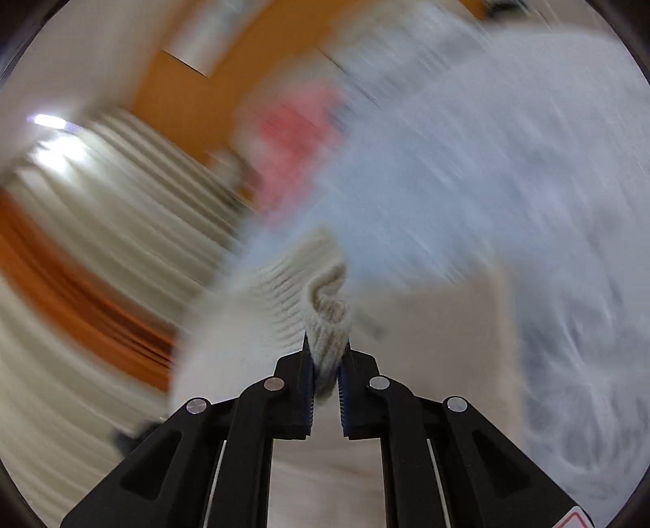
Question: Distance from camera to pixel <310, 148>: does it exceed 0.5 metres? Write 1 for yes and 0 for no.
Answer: 1

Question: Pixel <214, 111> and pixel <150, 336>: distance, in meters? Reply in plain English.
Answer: About 1.7 metres, straight-line.

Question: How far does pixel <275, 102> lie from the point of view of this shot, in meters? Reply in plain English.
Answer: It's roughly 1.4 metres from the lens.

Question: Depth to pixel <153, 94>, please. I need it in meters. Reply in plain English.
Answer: Estimated at 1.4 metres.

